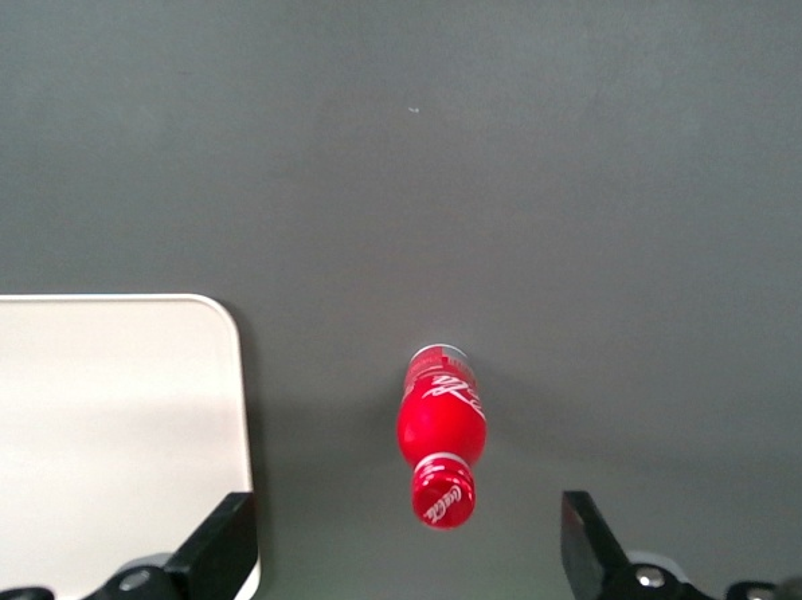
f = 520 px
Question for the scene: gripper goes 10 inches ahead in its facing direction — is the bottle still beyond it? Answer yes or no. no
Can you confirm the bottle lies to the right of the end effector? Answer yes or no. yes
